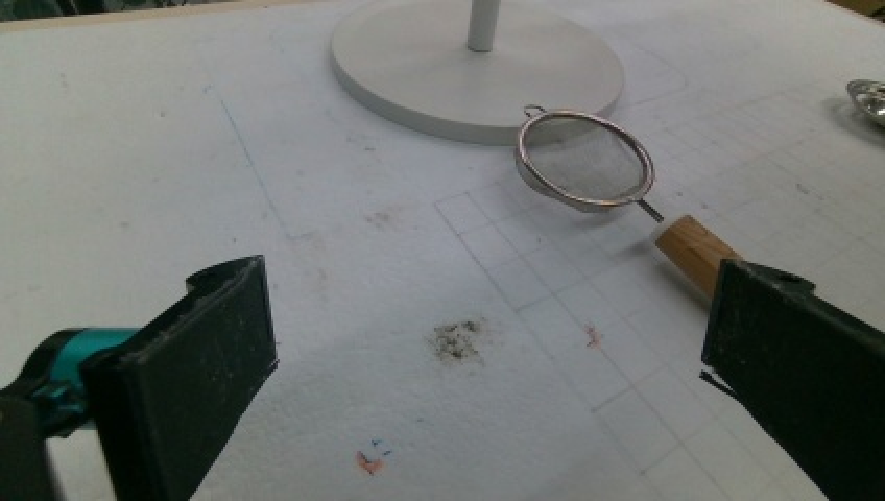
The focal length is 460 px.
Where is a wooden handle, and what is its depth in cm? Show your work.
Pixel: (689, 245)
Edge pixels: (681, 270), (715, 236)
Apparent span = sqrt((715 - 681)^2 + (270 - 236)^2) = 48 px
Actual span: about 2.0 cm
Depth = focal length * actual span / apparent span = 460 * 2.0 / 48 = 19.2 cm
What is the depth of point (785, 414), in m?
0.075
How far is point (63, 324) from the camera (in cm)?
16.5
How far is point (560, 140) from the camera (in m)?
0.275
